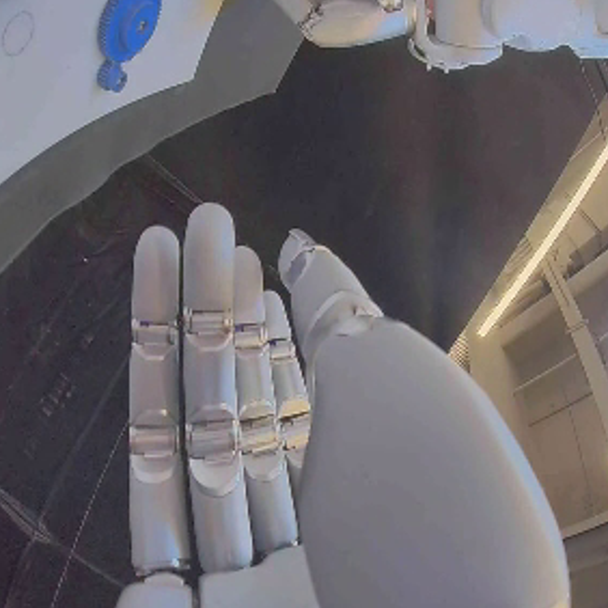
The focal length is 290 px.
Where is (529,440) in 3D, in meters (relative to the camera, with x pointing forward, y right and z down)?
(1.977, 2.015, 0.930)

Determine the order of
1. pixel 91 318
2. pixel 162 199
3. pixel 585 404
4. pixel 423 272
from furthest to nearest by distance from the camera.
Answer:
pixel 585 404 > pixel 423 272 > pixel 162 199 > pixel 91 318

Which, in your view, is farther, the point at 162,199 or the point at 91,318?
the point at 162,199

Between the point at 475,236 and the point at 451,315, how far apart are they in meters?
0.34

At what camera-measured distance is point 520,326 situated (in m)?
2.57

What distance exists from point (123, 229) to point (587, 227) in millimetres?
4191

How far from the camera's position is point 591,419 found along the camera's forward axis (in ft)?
5.20

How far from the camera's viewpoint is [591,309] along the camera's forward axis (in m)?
1.86

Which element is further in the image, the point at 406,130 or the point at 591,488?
the point at 591,488

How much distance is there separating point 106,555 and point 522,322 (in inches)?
138.26

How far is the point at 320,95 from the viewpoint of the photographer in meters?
0.95

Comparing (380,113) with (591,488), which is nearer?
(380,113)

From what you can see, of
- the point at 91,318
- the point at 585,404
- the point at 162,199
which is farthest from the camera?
the point at 585,404

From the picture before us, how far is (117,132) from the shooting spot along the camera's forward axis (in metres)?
0.27

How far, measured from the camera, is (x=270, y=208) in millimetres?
1101

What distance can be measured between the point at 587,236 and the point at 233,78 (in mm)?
3887

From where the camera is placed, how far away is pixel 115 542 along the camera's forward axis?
1.701 feet

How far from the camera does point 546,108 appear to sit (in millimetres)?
907

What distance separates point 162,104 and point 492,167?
120.7 centimetres

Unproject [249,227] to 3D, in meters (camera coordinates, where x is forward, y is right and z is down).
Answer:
(1.124, -0.213, -0.237)

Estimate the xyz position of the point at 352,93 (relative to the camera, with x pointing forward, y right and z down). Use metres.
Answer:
(0.945, 0.149, -0.598)

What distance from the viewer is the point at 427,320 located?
4.364 feet

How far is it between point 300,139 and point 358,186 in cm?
25.9
